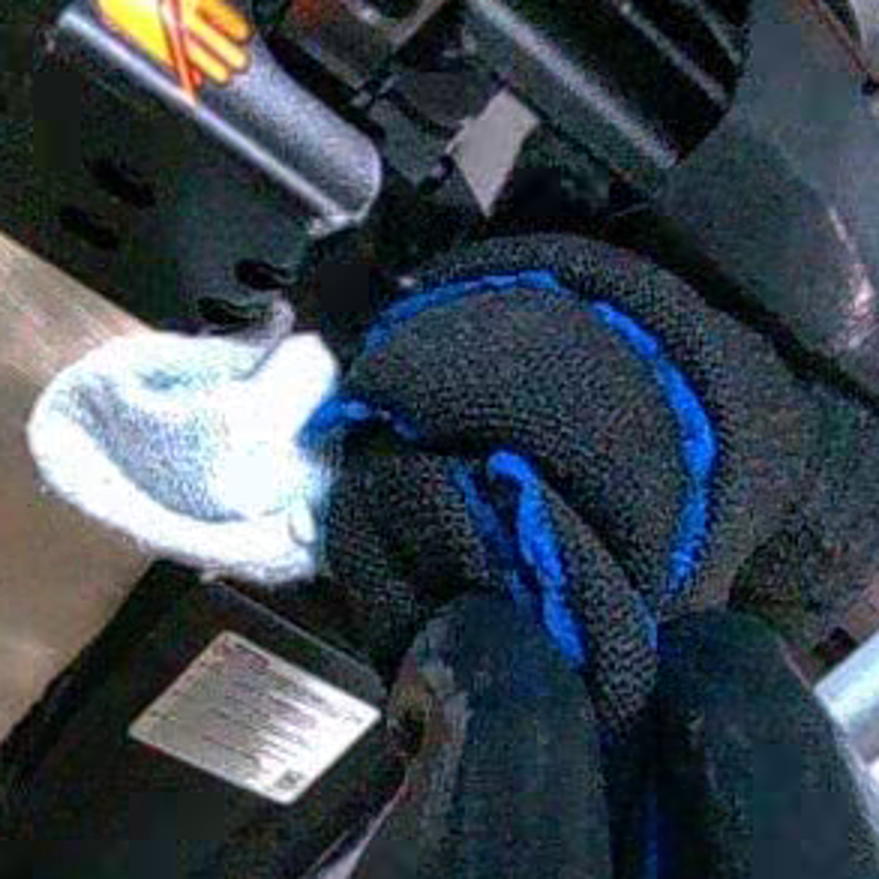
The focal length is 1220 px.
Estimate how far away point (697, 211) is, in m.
0.11
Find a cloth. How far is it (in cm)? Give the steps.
Position in the image: (163, 433)
Opposite edges: (178, 560), (182, 338)
Size in the image = sqrt((182 - 178)**2 + (560 - 338)**2) = 222 px
Real size ~ 2.1 cm
Distance = focal length * real size / size in the image = 1220 * 2.1 / 222 = 11.5 cm
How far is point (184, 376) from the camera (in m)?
0.12
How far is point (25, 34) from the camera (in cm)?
9.9
